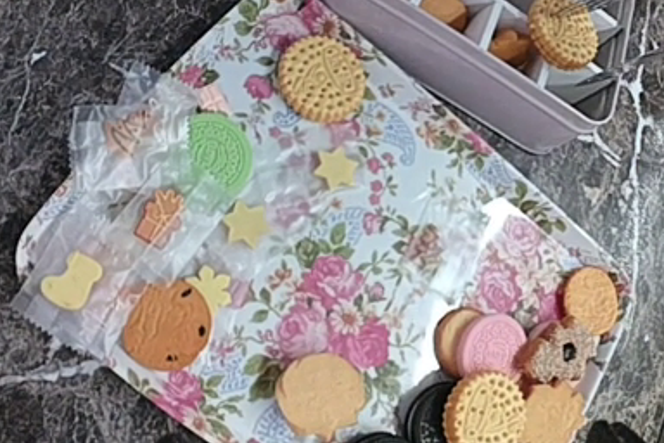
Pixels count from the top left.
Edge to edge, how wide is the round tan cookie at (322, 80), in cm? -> about 4.7 cm
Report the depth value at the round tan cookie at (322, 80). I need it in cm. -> about 31.0 cm
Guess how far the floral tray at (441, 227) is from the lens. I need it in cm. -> about 32.2 cm
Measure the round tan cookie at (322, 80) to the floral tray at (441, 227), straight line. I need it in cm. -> about 10.2 cm
